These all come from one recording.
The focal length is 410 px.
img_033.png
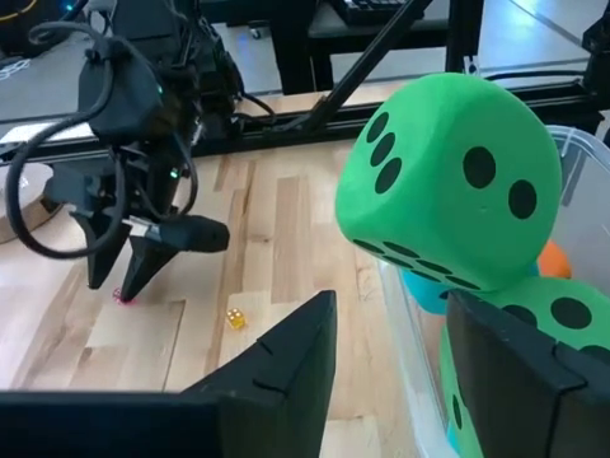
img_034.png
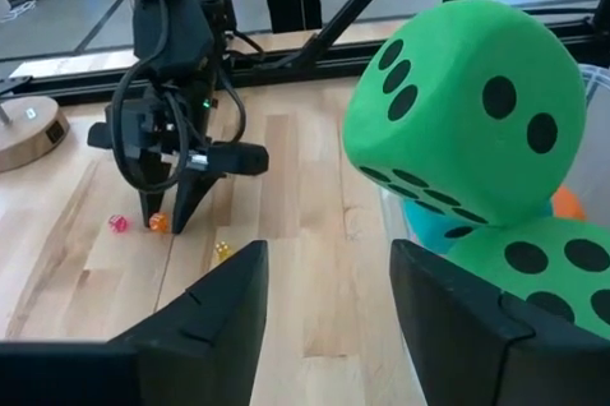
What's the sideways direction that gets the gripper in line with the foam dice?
Right

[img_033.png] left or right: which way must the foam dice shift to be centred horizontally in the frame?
Left

